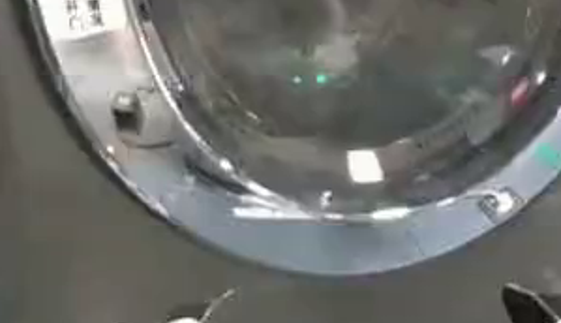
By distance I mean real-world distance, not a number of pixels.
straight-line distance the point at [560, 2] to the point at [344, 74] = 21.8 cm
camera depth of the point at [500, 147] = 56.7 cm
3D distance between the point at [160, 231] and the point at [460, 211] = 27.2 cm
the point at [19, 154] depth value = 52.0 cm
